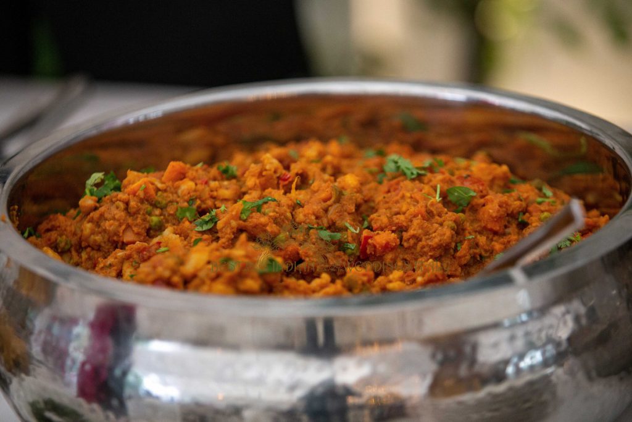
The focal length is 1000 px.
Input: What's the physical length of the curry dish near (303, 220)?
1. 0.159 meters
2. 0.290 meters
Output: 2
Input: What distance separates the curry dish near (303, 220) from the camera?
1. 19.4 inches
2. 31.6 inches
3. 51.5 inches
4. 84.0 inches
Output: 1
